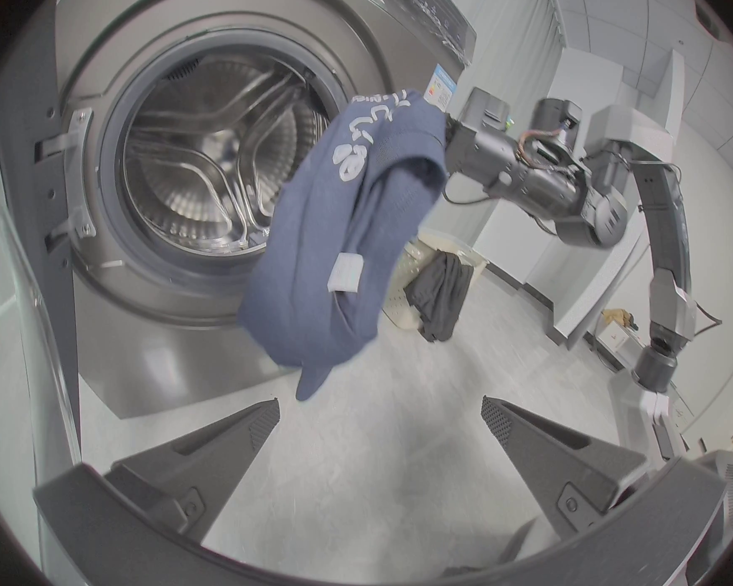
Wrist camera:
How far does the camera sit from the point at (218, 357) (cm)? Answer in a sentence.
Along the camera's viewing axis, the point at (218, 357) is 33.8 cm out.
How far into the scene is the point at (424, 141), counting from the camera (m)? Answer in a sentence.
The distance between the lens and the point at (424, 141) is 0.124 m.
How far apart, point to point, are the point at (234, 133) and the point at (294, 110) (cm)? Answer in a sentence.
The point at (234, 133) and the point at (294, 110) are 15.7 cm apart.
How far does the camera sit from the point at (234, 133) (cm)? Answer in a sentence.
The distance from the camera to the point at (234, 133) is 35.1 cm.
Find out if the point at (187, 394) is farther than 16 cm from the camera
yes
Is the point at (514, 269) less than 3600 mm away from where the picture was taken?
yes
